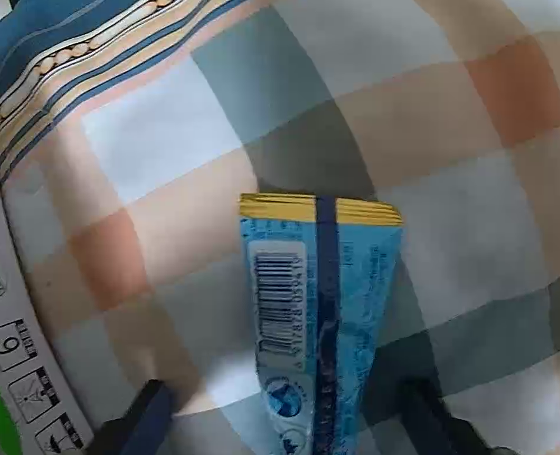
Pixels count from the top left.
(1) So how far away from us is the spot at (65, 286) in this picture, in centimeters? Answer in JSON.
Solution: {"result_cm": 10.9}
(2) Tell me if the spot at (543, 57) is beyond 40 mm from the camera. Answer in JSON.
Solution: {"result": true}
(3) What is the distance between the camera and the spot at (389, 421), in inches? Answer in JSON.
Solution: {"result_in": 3.7}
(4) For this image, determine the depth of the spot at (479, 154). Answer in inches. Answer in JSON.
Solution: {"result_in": 3.4}
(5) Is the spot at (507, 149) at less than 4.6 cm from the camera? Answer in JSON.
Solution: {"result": false}
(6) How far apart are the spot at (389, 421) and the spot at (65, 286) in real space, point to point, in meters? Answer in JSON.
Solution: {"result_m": 0.116}
